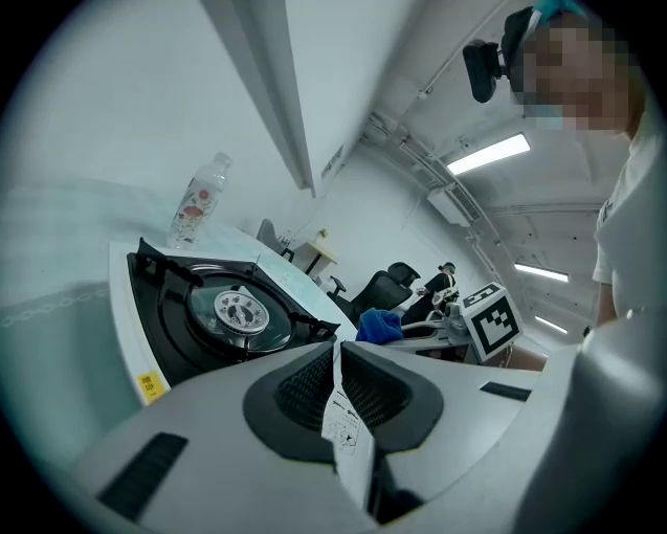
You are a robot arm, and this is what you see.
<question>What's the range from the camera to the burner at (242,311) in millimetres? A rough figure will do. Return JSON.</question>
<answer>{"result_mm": 173}</answer>
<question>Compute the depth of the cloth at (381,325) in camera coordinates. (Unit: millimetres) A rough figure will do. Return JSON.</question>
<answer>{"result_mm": 208}</answer>
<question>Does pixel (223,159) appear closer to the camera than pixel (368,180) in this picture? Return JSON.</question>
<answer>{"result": true}</answer>
